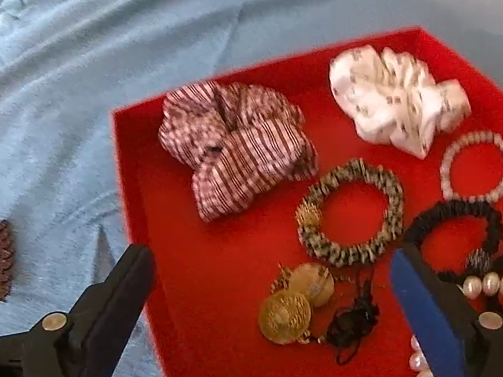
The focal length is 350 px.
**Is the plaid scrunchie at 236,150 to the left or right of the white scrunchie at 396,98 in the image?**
left

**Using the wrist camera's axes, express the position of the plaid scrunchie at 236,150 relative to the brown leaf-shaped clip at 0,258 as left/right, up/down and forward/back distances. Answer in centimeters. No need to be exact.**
right 15 centimeters, up 7 centimeters, forward 2 centimeters

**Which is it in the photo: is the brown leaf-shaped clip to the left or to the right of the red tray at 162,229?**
left

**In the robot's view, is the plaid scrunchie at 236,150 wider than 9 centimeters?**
nope

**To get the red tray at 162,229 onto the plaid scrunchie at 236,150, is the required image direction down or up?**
up

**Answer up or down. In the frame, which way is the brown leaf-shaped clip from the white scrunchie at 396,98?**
down

